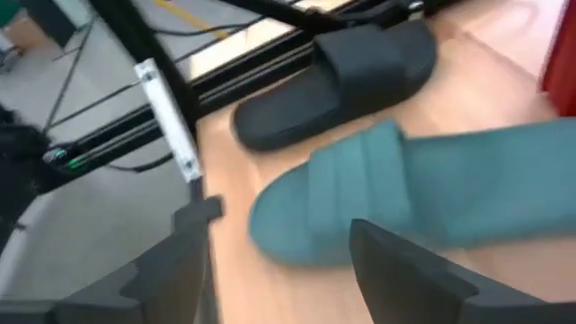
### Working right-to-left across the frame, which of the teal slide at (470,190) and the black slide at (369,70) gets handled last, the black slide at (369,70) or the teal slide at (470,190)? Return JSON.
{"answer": "the black slide"}

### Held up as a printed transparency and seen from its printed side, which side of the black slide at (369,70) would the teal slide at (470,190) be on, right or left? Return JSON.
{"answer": "right"}

